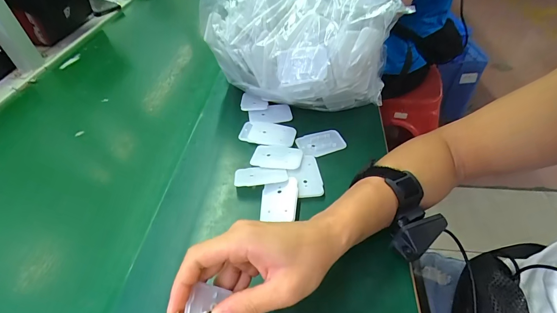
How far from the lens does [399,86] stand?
891 millimetres

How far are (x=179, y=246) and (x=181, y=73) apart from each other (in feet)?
1.251

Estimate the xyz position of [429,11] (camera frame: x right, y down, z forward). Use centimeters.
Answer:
(38.6, -37.1, 75.0)

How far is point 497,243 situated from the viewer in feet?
3.952

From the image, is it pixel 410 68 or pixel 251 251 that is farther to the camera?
pixel 410 68

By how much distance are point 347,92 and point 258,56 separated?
0.462 ft

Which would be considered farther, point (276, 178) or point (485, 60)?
point (485, 60)

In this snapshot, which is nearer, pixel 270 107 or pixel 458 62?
pixel 270 107

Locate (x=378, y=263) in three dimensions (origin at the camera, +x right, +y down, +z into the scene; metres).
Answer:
(0.105, 0.113, 0.310)

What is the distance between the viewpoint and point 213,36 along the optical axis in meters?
0.427

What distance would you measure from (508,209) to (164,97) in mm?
1384

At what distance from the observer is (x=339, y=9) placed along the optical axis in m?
0.400

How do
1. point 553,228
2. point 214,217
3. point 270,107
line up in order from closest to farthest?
point 214,217
point 270,107
point 553,228

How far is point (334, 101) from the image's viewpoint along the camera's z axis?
0.453 meters

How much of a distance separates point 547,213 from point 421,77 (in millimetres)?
841

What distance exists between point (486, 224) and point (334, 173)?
1.130 meters

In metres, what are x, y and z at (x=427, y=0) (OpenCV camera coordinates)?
(0.360, -0.378, 0.710)

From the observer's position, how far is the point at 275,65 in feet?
1.354

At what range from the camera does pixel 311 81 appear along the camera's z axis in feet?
1.291

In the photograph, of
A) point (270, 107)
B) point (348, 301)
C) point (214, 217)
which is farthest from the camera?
point (270, 107)

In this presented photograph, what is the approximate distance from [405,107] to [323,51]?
67.5 centimetres

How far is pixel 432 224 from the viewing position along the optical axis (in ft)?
1.006

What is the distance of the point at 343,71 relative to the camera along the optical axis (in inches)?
15.28
